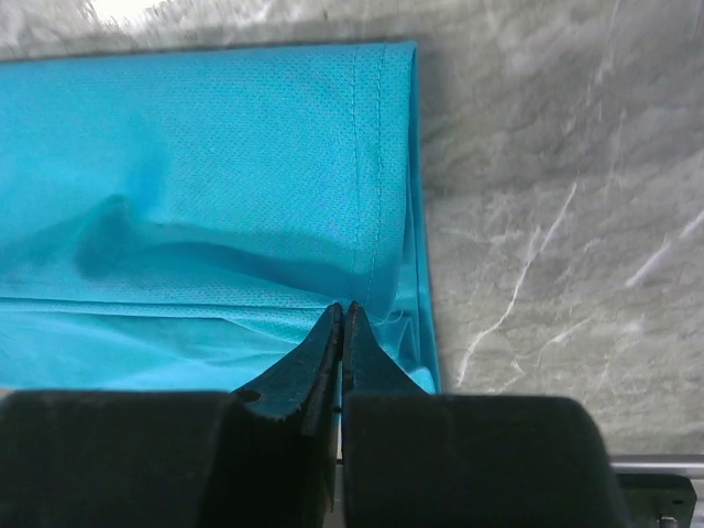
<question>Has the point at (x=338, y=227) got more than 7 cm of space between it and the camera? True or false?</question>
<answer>True.</answer>
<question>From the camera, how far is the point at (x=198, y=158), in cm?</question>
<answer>17.2</answer>
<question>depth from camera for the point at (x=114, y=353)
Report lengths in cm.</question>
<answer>26.0</answer>
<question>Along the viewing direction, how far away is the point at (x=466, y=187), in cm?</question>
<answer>17.0</answer>
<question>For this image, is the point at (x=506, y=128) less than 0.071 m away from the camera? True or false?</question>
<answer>False.</answer>
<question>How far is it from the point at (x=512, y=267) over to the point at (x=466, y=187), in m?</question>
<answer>0.045</answer>
